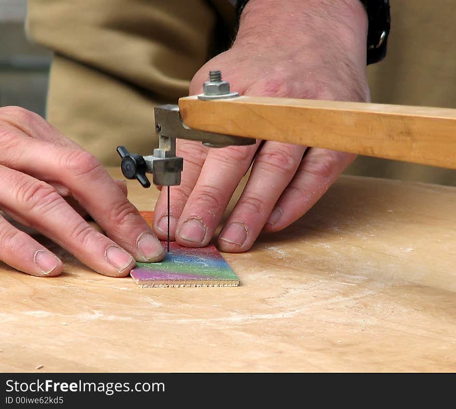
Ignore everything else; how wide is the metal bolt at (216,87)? 1.5 cm.
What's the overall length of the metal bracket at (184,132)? 5.5 cm.
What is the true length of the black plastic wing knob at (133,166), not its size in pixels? 2.7 cm.
